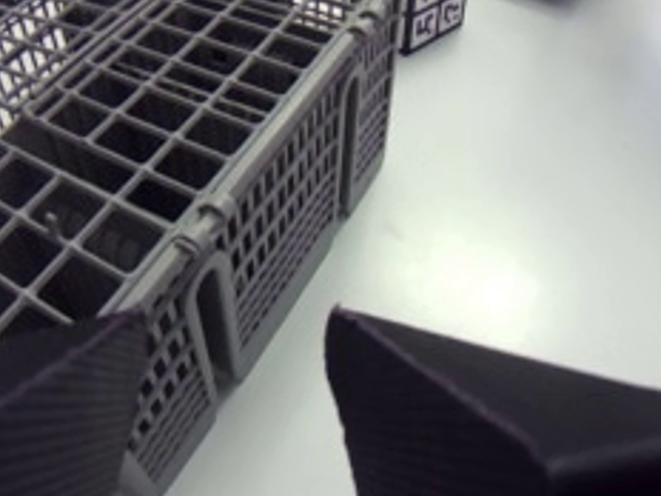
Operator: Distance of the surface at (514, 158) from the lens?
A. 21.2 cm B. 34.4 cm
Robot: B
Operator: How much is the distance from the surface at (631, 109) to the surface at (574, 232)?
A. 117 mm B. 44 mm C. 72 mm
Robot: A
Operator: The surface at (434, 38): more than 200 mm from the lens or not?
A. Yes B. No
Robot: A
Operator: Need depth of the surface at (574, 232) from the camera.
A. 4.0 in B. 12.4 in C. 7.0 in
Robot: B
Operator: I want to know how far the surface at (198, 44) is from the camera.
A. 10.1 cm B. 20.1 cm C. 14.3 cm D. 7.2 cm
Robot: B
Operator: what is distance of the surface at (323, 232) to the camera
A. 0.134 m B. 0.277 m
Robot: B
